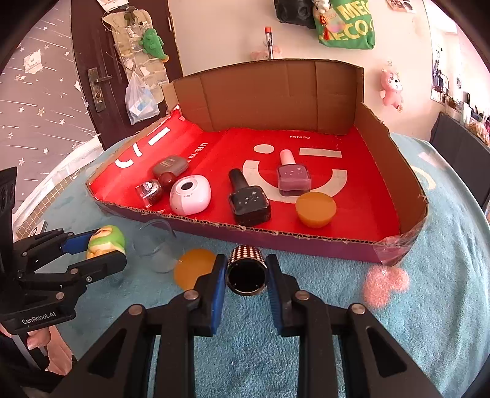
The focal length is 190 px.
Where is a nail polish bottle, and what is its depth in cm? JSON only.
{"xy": [295, 180], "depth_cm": 18.3}
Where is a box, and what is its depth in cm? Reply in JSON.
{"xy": [276, 97], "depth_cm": 27.9}
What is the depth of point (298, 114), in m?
0.289
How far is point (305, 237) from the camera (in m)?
0.108
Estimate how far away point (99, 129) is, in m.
0.663
